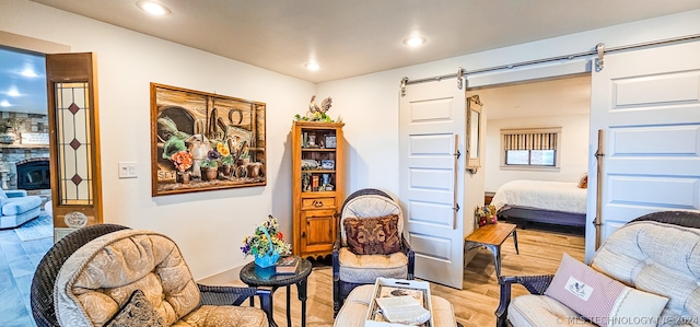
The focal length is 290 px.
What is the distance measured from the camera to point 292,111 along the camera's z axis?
380 cm

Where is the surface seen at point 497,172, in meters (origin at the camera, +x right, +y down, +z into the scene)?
(4.01, 0.24, 7.95)

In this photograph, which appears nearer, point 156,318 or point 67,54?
point 156,318

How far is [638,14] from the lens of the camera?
2072 millimetres

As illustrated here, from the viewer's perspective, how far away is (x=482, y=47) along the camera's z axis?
273 cm

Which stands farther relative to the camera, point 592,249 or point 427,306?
point 592,249

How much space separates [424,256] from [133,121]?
3.07 metres

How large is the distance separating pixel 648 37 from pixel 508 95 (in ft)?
8.86

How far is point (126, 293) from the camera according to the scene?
4.55 feet

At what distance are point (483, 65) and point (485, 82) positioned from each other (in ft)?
0.57

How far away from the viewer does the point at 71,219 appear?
6.79ft

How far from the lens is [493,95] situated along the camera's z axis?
4855 mm

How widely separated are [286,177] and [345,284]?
1750 millimetres

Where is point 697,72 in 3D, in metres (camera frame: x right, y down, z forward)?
(2.36, -0.62, 1.98)

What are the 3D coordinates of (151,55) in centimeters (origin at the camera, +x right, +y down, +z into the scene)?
(-171, -93, 251)

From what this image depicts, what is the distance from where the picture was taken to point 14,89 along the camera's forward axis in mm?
4191

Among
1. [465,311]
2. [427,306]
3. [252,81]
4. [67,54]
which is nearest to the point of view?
[427,306]

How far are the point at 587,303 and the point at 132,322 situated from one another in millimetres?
2347

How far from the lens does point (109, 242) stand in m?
1.41

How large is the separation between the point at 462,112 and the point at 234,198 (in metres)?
2.56

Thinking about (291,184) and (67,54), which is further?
(291,184)

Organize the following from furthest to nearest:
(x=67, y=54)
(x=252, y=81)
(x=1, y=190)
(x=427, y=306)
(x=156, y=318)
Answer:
(x=1, y=190) > (x=252, y=81) > (x=67, y=54) > (x=427, y=306) > (x=156, y=318)

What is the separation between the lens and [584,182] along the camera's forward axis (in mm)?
5320
